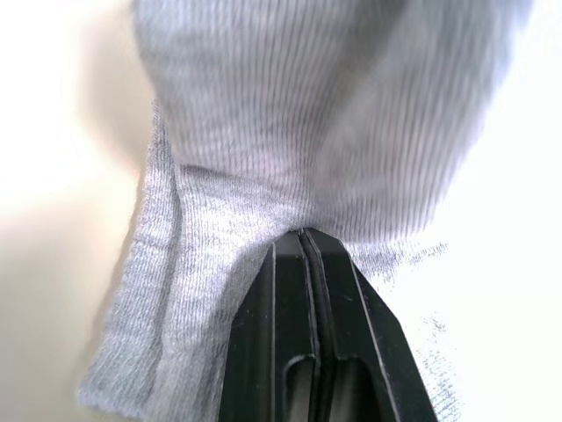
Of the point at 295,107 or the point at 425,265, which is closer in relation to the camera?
the point at 295,107

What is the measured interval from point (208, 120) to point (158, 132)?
0.023 meters

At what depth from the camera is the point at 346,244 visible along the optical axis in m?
0.091

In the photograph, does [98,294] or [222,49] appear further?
[98,294]

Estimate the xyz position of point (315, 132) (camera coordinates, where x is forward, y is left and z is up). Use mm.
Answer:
(78, -8, 17)

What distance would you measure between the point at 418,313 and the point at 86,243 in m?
0.092

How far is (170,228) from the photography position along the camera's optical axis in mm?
89

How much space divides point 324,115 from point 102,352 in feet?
0.240

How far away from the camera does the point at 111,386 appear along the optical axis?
0.074 metres

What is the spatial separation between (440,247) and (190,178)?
7.7 cm

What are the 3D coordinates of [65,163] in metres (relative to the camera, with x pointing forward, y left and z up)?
(0.093, 0.060, 0.012)

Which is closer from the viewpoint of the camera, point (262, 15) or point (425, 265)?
point (262, 15)

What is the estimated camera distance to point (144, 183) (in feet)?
0.306

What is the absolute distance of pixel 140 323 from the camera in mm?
80

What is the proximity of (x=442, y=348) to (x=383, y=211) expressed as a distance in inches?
1.81

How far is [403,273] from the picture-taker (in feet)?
0.320

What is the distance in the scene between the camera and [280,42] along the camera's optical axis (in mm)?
62

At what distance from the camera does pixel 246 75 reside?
0.218ft

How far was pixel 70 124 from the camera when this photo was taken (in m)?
0.098

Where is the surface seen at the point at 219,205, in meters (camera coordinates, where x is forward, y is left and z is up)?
(0.088, 0.016, 0.001)

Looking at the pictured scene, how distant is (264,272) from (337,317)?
18 millimetres
